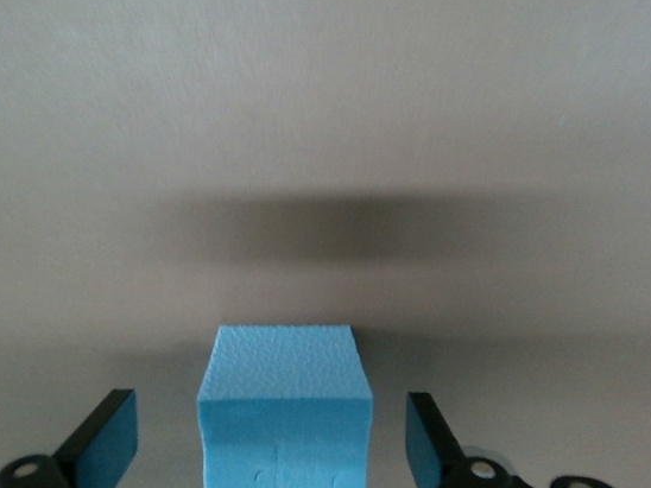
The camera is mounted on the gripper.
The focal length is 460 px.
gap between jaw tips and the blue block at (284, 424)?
0.015 meters
